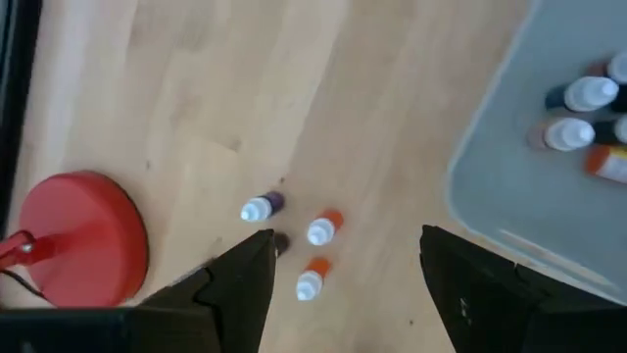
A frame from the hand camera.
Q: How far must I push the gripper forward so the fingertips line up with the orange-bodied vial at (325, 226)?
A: The axial distance from the jaws to the orange-bodied vial at (325, 226) is 10.7 centimetres.
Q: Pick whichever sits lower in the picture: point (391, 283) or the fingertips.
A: In the picture, point (391, 283) appears lower than the fingertips.
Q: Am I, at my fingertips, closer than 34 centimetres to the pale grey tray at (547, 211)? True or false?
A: true
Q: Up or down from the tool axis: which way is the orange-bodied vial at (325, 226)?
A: In the gripper's own frame, the vertical direction toward the orange-bodied vial at (325, 226) is down.
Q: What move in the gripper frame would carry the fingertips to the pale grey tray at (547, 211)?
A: The hand-frame displacement from the fingertips to the pale grey tray at (547, 211) is 14.5 centimetres right, 3.7 centimetres down and 9.6 centimetres forward.
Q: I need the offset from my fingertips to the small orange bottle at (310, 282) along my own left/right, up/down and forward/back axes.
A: The hand-frame displacement from the fingertips to the small orange bottle at (310, 282) is 1.5 centimetres left, 9.3 centimetres down and 9.4 centimetres forward.
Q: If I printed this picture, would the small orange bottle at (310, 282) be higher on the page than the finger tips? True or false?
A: False.
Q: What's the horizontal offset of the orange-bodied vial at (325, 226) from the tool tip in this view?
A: The left/right displacement of the orange-bodied vial at (325, 226) relative to the tool tip is 0.4 centimetres left.
